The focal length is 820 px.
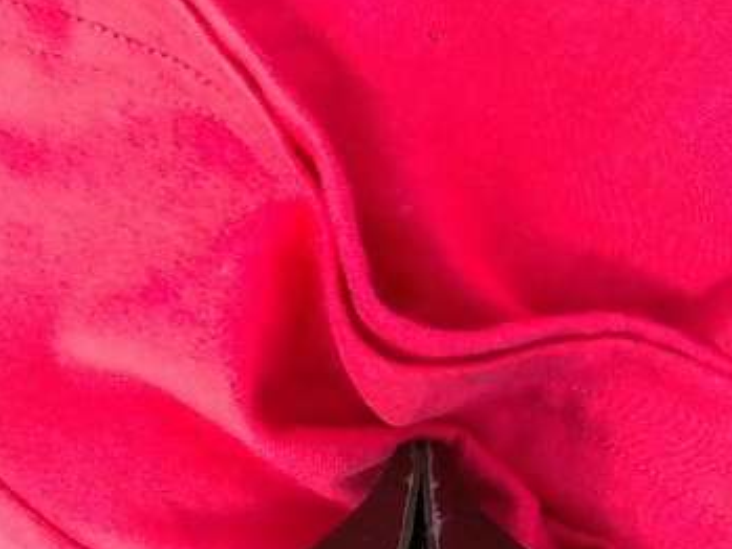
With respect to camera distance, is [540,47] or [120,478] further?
[120,478]

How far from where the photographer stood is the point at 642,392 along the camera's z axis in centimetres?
12.7

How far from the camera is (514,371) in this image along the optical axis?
5.07 inches

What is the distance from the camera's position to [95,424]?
0.146m

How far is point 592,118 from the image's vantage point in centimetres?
12.4

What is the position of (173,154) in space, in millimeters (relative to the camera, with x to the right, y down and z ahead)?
(-30, -18, 132)

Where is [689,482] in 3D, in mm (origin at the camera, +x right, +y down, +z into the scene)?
(52, 33, 126)

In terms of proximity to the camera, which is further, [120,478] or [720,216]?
[120,478]

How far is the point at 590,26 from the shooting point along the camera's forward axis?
12.3 centimetres

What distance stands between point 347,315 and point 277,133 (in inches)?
1.18

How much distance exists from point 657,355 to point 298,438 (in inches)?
2.37

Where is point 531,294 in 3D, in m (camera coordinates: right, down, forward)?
(0.027, 0.003, 0.131)

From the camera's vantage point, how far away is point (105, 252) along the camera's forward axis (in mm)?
137

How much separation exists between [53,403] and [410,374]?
0.064 meters

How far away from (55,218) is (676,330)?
0.329 ft

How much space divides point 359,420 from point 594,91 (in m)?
0.066

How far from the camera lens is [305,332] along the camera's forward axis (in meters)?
0.139

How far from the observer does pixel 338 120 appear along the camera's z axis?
0.428ft

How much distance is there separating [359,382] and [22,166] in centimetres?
6.3

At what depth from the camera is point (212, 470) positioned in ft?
0.478
